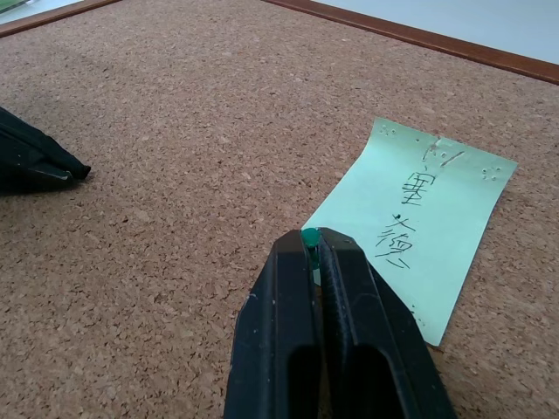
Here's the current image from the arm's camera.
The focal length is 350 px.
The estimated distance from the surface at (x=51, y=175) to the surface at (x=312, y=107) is 114 mm.
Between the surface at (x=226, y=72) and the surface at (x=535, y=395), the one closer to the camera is the surface at (x=535, y=395).
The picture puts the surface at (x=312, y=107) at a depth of 165 mm.
